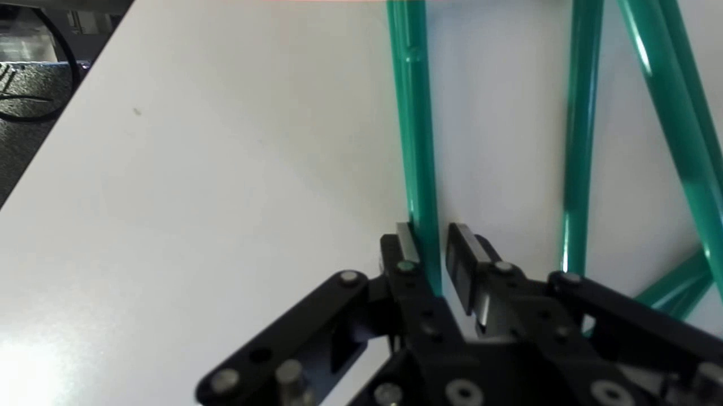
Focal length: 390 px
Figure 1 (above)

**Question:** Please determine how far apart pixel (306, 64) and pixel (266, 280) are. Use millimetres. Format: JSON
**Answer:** {"estimate_mm": 104}

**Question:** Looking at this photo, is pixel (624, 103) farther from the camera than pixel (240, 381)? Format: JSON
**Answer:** {"estimate": true}

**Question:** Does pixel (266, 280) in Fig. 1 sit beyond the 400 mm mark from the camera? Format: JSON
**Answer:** {"estimate": false}

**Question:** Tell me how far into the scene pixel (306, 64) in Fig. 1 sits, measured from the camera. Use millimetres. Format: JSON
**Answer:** {"estimate_mm": 148}

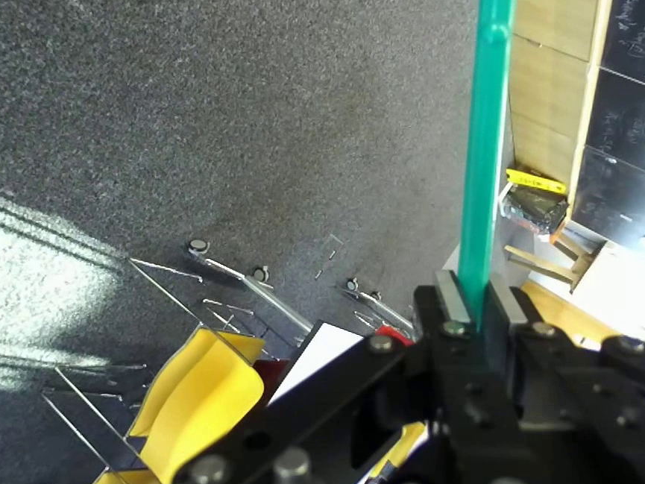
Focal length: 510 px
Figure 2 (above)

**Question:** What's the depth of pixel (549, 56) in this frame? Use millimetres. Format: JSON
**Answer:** {"estimate_mm": 3391}

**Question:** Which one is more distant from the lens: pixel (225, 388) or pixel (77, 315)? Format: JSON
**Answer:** {"estimate": "pixel (77, 315)"}

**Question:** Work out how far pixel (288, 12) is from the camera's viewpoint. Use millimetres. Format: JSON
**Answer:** {"estimate_mm": 1940}

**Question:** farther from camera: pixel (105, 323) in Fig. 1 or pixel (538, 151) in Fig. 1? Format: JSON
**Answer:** {"estimate": "pixel (105, 323) in Fig. 1"}

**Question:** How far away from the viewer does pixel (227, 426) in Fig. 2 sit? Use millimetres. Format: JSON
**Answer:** {"estimate_mm": 1605}

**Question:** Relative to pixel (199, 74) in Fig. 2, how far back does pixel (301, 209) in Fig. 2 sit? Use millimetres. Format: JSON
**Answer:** {"estimate_mm": 905}

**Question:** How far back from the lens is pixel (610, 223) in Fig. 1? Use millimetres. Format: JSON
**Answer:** {"estimate_mm": 157}

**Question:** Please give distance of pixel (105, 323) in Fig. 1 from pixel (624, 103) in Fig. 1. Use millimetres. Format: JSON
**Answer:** {"estimate_mm": 269}

